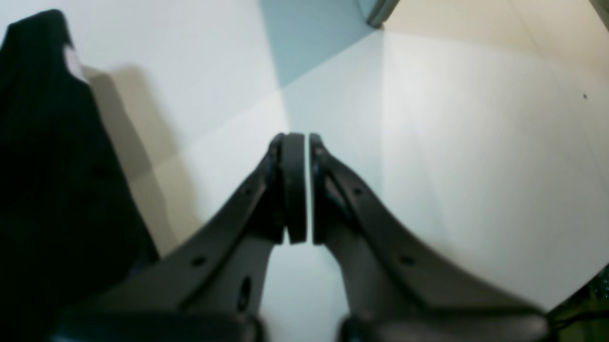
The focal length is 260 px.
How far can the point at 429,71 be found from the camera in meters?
0.326

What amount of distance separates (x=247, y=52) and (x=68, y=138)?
0.168 metres

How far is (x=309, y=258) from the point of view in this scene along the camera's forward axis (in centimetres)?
21.6

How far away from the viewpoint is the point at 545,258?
282 millimetres

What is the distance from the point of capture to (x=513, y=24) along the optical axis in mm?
415

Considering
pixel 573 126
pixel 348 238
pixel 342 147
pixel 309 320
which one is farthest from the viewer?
pixel 573 126

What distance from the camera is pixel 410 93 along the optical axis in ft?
1.002

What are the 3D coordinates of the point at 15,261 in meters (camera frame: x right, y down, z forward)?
(-0.190, 0.059, 0.167)

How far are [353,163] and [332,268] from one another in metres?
0.099

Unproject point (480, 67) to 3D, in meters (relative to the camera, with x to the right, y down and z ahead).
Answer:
(0.241, -0.144, 0.356)

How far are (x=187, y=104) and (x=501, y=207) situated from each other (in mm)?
341

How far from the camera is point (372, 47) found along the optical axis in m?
0.314

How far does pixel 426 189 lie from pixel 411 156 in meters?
0.037

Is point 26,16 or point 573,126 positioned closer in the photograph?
point 26,16

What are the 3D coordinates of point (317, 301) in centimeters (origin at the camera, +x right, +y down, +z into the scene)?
(1.0, 10.4, 20.7)

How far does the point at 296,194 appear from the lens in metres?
0.097

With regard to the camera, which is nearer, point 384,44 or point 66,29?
point 66,29

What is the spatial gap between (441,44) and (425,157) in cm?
17.9

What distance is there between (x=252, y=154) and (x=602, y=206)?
0.452 meters

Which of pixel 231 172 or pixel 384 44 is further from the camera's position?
pixel 384 44

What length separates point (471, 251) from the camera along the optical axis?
0.852 feet

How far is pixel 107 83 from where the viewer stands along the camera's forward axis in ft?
0.711

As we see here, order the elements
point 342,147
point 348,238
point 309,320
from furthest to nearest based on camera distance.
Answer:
point 342,147 → point 309,320 → point 348,238
